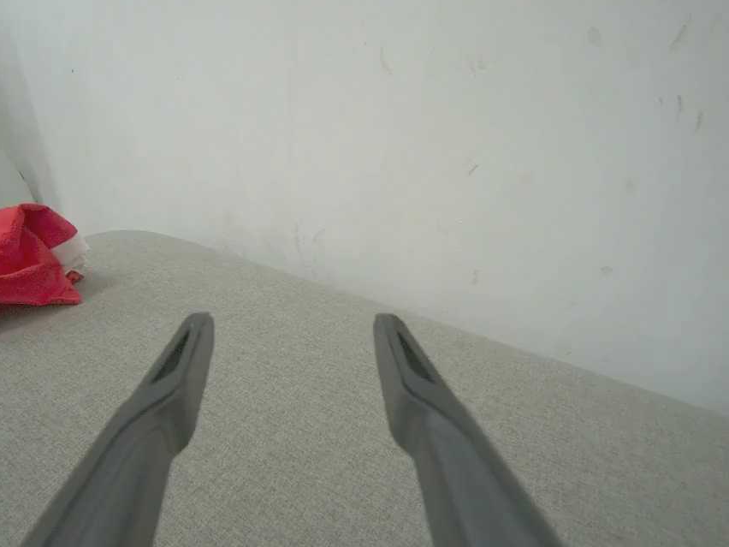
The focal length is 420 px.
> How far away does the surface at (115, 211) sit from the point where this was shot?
It's 84.9 centimeters away.
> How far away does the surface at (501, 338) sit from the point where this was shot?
It's 55.5 centimeters away.
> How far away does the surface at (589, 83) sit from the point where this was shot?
It's 41.0 centimeters away.
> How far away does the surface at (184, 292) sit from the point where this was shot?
It's 41.3 centimeters away.
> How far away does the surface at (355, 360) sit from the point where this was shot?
It's 34.5 centimeters away.
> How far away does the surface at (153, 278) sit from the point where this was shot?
It's 43.6 centimeters away.
